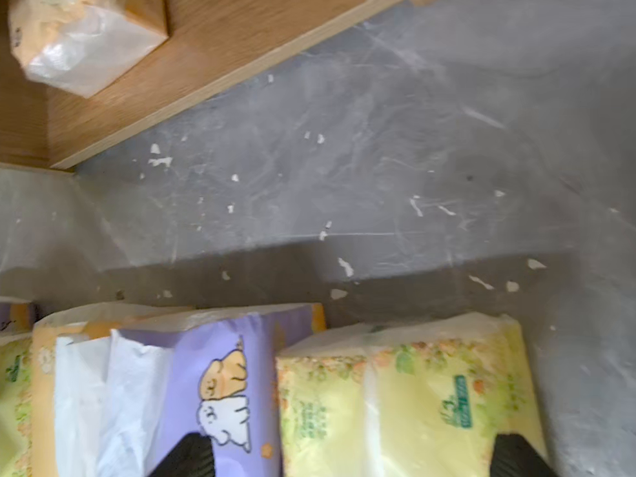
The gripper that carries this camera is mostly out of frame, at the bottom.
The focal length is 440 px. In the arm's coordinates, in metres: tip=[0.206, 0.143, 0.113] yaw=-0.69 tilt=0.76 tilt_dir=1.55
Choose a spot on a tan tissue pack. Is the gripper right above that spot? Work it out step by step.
Tan tissue pack: at (88, 24)
Going straight down, the gripper lands at: (438, 388)
Offset right in the picture ≈ -0.194 m
Offset up in the picture ≈ 0.160 m
Picture right, in the arm's axes = (cos(yaw), sin(yaw)) = (cos(-0.69), sin(-0.69)) = (0.771, -0.637)
Picture up, in the arm's axes = (-sin(yaw), cos(yaw)) = (0.637, 0.771)
Move = offset right * picture right + offset up * picture up = -0.194 * (0.771, -0.637) + 0.160 * (0.637, 0.771) = (-0.048, 0.247) m
Target = tip + move = (0.206, 0.143) + (-0.048, 0.247) = (0.158, 0.390) m
Distance to move = sqrt((-0.048)^2 + 0.247^2) = 0.252 m
Lined up (within 0.02 m)? 0.252 >= 0.02, so no
